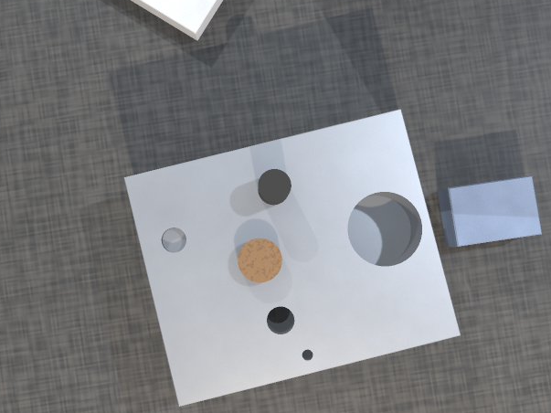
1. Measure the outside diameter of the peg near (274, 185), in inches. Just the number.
0.8
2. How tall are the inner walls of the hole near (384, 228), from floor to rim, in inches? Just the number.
1.1
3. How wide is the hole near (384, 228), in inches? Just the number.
1.8
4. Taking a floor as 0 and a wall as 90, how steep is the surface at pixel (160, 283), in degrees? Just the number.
0
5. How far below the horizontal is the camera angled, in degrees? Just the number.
86
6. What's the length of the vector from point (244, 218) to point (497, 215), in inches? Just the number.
6.8
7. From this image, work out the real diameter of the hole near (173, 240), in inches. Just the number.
0.6
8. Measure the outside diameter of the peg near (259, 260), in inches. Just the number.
1.1
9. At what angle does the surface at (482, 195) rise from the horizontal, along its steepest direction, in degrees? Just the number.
0
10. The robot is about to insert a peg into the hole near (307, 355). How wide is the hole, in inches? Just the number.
0.3
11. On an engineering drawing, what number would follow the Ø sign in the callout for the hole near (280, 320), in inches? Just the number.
0.7
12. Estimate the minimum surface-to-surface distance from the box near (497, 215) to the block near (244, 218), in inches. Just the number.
0.9
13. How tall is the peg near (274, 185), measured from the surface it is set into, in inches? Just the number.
0.9
